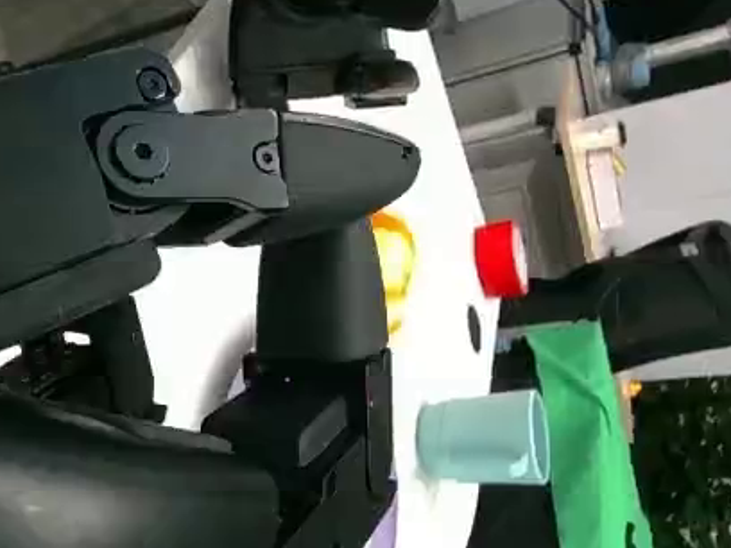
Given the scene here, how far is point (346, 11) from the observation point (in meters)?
0.324

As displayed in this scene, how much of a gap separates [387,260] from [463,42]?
8.715ft

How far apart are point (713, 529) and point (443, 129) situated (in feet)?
12.348

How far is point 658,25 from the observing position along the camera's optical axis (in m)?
2.904

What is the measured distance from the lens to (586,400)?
1.132 m

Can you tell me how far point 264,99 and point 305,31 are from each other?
0.043 meters

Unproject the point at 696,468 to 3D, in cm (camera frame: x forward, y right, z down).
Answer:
(385.4, 174.4, 104.0)

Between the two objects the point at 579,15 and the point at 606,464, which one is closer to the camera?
the point at 606,464

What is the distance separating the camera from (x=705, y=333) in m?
1.435

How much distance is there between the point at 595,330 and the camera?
1273 mm

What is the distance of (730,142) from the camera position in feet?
7.214

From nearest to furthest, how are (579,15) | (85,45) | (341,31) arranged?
(341,31), (85,45), (579,15)

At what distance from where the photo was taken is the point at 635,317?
148.4 cm

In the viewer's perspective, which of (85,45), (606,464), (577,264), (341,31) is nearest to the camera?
(341,31)

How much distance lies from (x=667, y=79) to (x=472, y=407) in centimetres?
229.4

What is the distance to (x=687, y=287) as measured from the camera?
146.2cm

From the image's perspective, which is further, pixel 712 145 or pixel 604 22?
pixel 604 22

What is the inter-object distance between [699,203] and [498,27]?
110.6 centimetres

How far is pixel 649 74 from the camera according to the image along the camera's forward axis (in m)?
2.549

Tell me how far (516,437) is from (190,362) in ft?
1.071

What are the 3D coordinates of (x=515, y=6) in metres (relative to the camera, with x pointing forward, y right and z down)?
(2.992, 0.593, -1.078)

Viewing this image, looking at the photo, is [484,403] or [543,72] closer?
[484,403]

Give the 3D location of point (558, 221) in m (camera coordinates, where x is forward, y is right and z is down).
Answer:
(2.083, 0.540, -0.146)
